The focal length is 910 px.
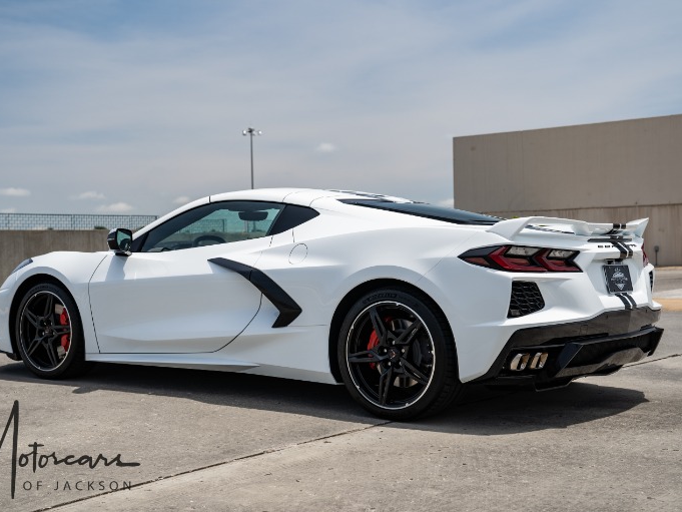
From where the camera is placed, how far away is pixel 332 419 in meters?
5.21

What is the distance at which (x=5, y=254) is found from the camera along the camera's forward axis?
809 inches

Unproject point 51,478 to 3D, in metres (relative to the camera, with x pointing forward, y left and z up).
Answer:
(4.00, 1.28, -0.98)

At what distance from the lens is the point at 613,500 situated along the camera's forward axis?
11.7 feet

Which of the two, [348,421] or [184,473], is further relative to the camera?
[348,421]

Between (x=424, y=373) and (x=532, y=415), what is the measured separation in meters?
0.82

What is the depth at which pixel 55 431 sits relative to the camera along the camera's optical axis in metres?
4.91

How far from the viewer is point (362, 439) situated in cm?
469

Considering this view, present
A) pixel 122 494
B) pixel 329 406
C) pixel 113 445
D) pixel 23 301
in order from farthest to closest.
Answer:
pixel 23 301 > pixel 329 406 > pixel 113 445 > pixel 122 494

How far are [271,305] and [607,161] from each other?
3486cm

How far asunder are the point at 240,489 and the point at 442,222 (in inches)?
84.0

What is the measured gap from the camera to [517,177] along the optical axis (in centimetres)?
4056

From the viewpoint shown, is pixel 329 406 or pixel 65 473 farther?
pixel 329 406

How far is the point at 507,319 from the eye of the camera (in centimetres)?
476

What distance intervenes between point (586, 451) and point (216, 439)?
1855 millimetres

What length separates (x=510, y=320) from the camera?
476cm

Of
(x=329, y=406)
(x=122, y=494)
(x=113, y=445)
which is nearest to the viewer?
(x=122, y=494)

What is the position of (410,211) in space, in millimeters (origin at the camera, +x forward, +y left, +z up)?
(5583, -424, 271)

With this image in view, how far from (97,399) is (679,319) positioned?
26.5ft

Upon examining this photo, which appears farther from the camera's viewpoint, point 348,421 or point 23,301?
point 23,301

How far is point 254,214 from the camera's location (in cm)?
602

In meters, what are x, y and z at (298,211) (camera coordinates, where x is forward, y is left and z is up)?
(5.82, 0.27, 0.28)

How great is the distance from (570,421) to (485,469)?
125 centimetres
